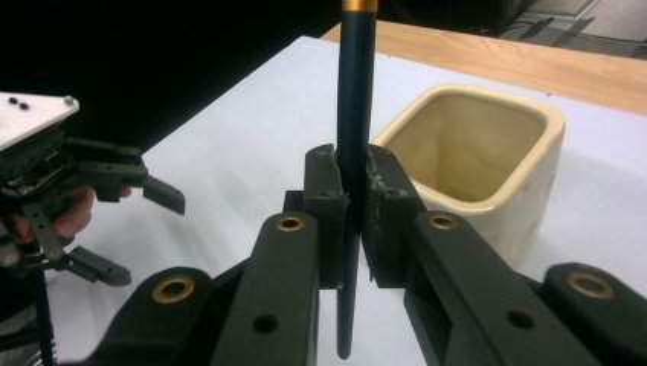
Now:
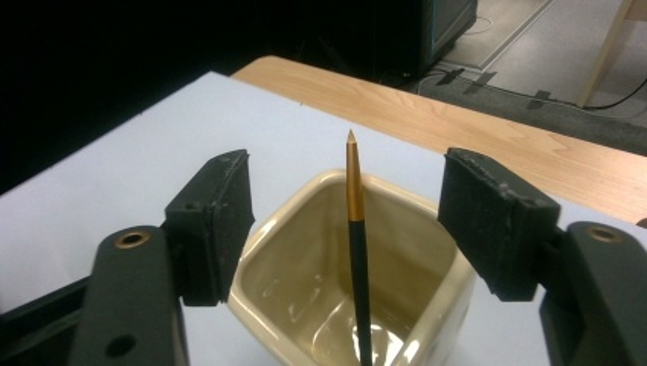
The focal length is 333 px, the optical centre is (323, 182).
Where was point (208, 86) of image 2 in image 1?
[302, 48]
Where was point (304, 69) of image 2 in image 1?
[387, 26]
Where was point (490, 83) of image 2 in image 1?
[586, 31]
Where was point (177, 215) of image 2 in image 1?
on the gripper
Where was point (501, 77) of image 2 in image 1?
[600, 22]
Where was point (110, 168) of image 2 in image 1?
[232, 119]
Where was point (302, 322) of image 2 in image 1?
hidden
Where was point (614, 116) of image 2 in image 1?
out of view
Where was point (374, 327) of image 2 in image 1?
hidden
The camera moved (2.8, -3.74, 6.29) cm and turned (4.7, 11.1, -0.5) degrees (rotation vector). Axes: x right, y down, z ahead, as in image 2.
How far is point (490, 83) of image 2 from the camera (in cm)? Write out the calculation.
In image 1: (586, 31)
Lens distortion: small
Without the rotation = (586, 31) rotated by (-4.7, -11.1, 0.5) degrees = (489, 80)
Parallax in y = 80 - 83 = -3 px, too small to triangulate
Depth ~ 154.0 cm
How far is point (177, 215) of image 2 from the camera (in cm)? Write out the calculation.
In image 1: it moves with the camera, so can't triangulate
Depth ~ 7.1 cm
